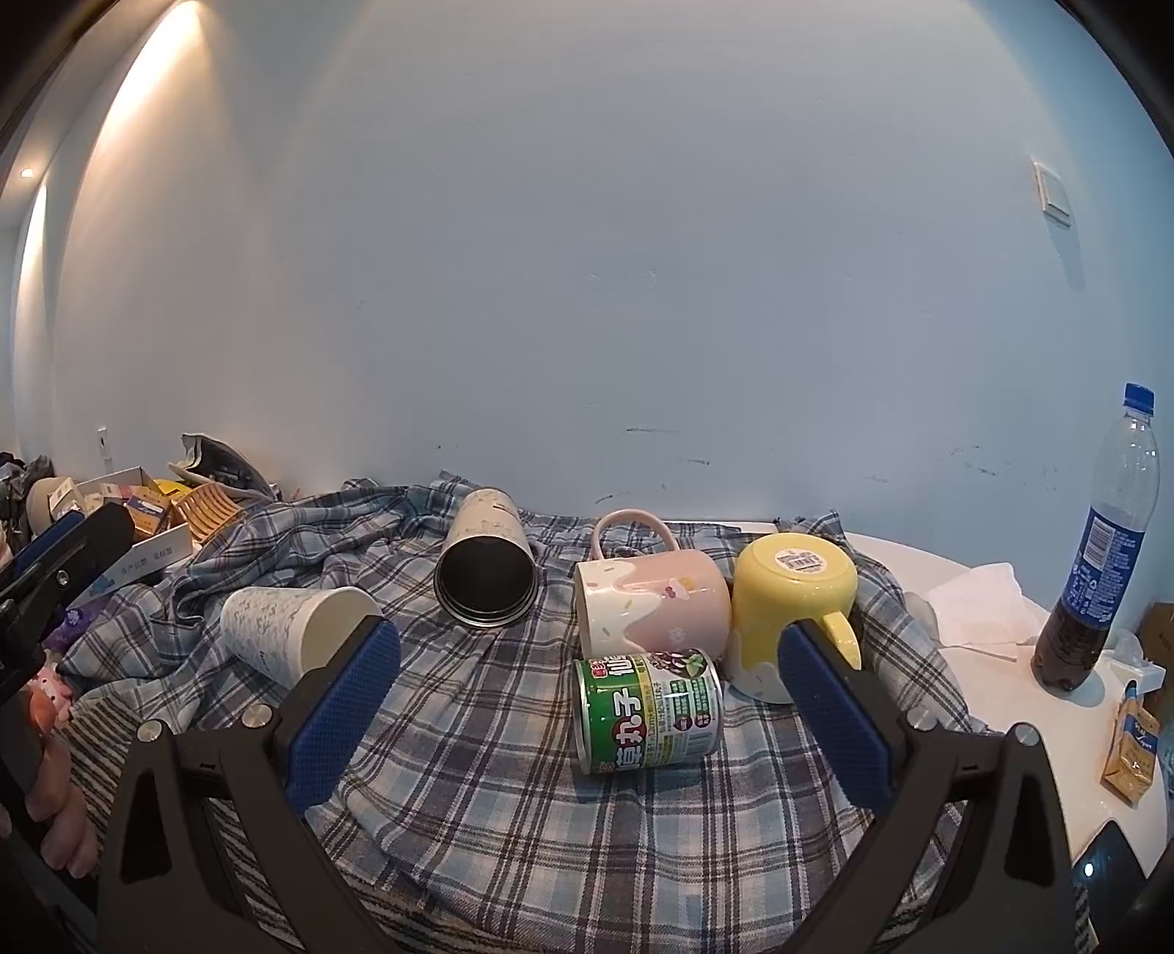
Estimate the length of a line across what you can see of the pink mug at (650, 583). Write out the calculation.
Actual size ≈ 9.6 cm
Edge pixels: (574, 583), (726, 583)
Apparent size = 726 − 574 = 152 px
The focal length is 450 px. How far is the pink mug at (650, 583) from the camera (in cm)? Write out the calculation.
Depth = focal length × actual size ÷ apparent size = 450 × 9.6 ÷ 152 = 28.4 cm
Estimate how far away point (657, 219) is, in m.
0.440
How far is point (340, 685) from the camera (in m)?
0.077
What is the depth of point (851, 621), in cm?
27.9
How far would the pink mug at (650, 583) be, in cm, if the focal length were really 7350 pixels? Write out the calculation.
Depth = focal length × actual size ÷ apparent size = 7350 × 9.6 ÷ 152 = 464.2 cm
